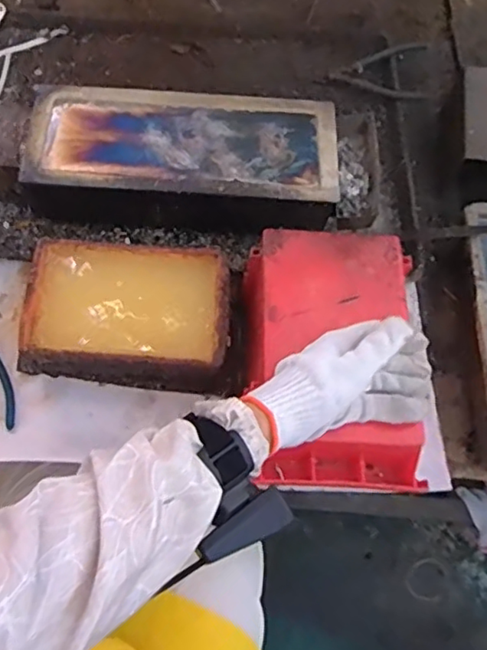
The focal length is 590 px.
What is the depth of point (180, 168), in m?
0.647
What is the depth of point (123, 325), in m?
0.585
